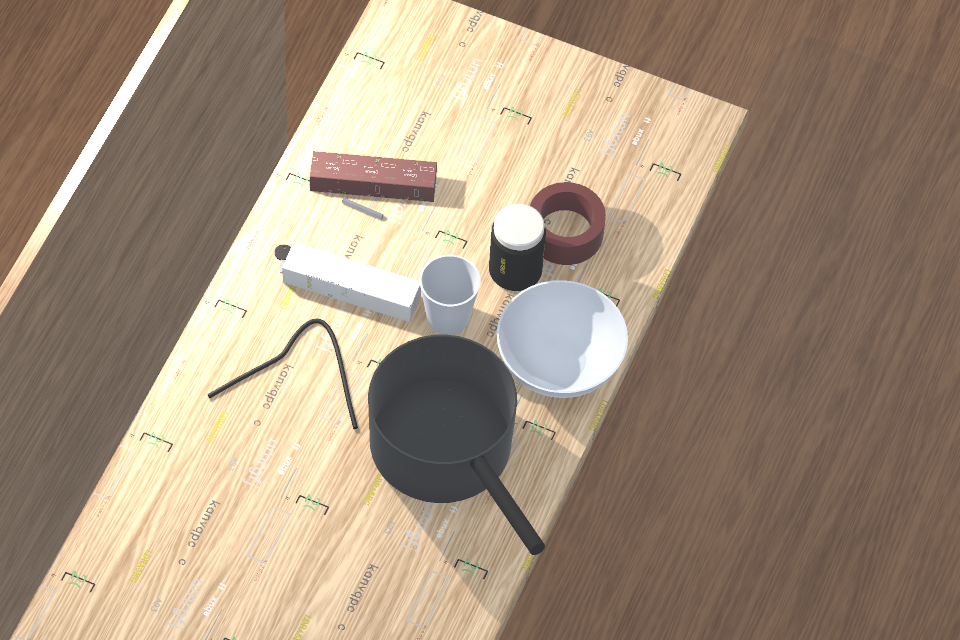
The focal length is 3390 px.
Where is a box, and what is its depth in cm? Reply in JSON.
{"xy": [351, 282], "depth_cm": 471.0}
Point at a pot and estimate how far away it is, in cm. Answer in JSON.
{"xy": [446, 424], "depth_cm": 463.9}
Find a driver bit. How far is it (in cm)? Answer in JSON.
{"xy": [362, 208], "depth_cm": 481.2}
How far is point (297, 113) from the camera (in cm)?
596.4
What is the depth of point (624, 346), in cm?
464.5
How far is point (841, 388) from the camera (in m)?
5.712
